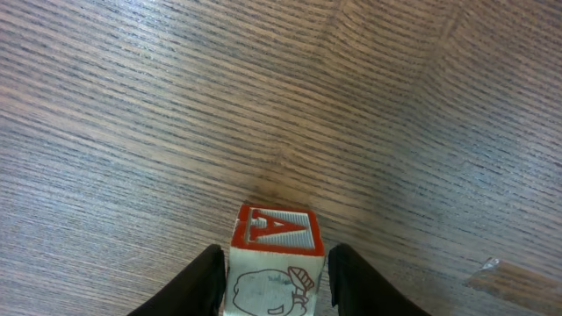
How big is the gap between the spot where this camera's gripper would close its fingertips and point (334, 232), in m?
0.03

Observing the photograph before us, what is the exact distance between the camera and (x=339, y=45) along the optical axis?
0.10 meters

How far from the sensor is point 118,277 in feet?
0.40

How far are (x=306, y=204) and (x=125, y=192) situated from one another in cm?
7.1

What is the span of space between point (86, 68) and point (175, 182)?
1.94 inches

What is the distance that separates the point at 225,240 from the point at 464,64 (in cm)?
11.1

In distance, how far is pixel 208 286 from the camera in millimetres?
76

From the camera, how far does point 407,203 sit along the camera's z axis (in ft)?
0.37

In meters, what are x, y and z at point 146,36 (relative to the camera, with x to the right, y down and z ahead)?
(-0.045, -0.040, 0.094)

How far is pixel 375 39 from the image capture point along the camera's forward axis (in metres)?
0.10

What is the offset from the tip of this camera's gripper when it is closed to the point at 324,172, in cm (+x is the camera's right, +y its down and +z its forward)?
(1.7, -2.8, 1.4)

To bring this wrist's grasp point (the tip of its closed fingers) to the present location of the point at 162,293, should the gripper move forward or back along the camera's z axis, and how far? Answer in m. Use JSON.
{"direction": "back", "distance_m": 0.033}

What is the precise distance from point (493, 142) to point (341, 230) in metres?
0.07

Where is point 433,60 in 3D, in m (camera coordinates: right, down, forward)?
(0.052, -0.034, 0.097)

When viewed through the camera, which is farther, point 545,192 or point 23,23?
point 545,192

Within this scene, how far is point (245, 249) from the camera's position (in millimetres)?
84

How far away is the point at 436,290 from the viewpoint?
12.6 cm

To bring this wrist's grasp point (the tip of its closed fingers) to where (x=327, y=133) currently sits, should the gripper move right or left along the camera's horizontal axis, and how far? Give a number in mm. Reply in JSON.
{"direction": "right", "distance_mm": 18}

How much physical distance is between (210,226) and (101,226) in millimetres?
44

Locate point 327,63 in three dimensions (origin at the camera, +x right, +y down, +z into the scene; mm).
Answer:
(16, -32, 97)

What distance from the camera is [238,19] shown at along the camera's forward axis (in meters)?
0.09

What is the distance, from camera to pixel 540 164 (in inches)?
4.28

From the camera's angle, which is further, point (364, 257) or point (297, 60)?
point (364, 257)
